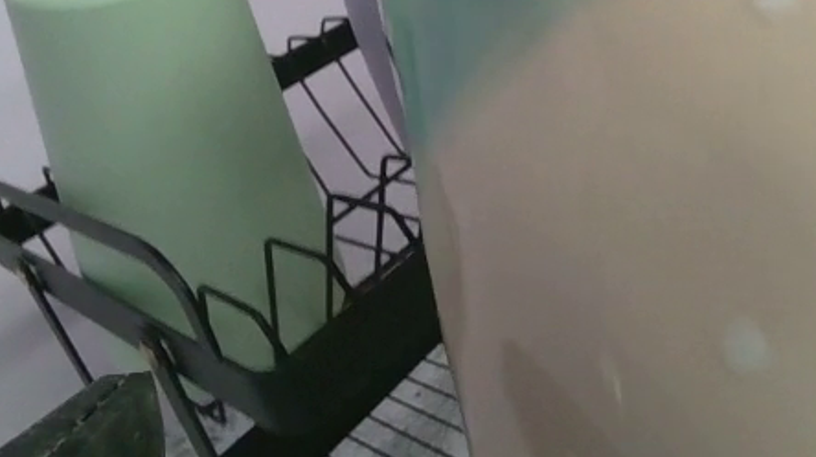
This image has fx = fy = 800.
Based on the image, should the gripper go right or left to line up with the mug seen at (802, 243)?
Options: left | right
right

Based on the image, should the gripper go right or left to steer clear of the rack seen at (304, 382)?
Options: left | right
right

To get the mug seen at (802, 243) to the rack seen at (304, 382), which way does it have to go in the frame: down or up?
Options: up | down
down

